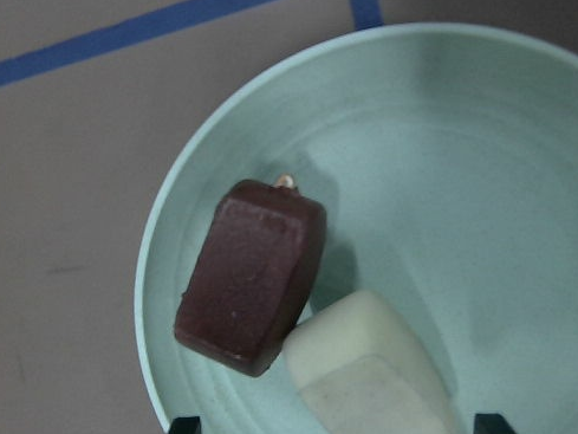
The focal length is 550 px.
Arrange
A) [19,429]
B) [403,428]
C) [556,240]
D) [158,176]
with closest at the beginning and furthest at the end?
[403,428]
[556,240]
[158,176]
[19,429]

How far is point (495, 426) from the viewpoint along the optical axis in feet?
0.452

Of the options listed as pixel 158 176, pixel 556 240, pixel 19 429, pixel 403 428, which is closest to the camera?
pixel 403 428

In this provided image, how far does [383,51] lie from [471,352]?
112 mm

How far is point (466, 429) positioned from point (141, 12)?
0.665 feet

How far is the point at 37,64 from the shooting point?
0.740 ft

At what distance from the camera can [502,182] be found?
0.629 feet

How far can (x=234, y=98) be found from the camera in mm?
184

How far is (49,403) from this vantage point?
242 millimetres

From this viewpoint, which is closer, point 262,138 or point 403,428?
point 403,428

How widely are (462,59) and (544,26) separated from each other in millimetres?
36

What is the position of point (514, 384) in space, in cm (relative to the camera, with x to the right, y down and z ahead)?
(8.3, 6.2, 19.8)

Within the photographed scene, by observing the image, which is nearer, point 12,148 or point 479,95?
point 479,95

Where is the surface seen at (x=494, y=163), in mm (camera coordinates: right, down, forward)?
(72, -19, 192)

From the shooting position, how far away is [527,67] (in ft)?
0.562

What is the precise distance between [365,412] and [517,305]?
72 millimetres

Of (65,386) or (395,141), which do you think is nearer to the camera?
(395,141)

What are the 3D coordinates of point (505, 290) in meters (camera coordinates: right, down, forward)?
(0.078, 0.026, 0.196)

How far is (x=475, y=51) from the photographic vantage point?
0.568 ft

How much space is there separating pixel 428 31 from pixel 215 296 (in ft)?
0.346

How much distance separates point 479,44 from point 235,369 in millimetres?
127

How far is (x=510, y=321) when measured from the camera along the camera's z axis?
0.196 meters

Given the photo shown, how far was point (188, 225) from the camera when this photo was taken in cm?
20.5
